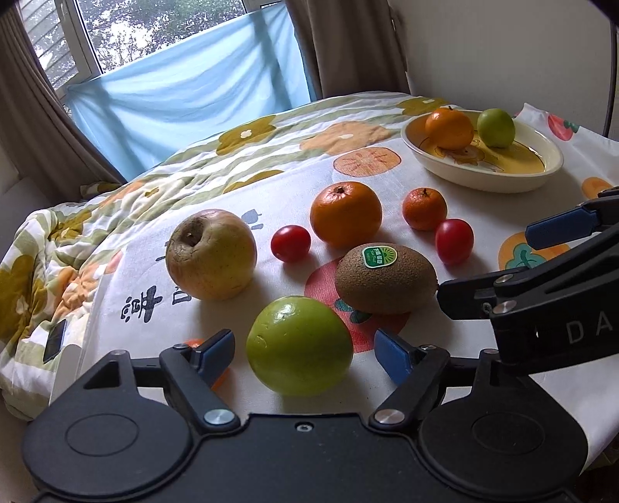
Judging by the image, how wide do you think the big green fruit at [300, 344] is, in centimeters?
A grasp on the big green fruit at [300, 344] requires a jaw opening of about 4.9 centimeters.
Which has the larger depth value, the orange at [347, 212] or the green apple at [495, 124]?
Between the orange at [347, 212] and the green apple at [495, 124], the greater distance from the camera belongs to the green apple.
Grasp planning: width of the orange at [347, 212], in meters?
A gripper closing on the orange at [347, 212] needs an opening of about 0.057 meters.
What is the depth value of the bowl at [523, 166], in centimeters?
The distance from the camera to the bowl at [523, 166] is 24.6 centimeters.
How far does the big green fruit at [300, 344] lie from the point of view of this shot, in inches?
From the viewpoint of this photo, the big green fruit at [300, 344] is 4.8 inches away.
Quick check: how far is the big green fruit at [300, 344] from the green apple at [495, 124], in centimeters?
The 3D distance between the big green fruit at [300, 344] and the green apple at [495, 124] comes to 34.3 centimeters.
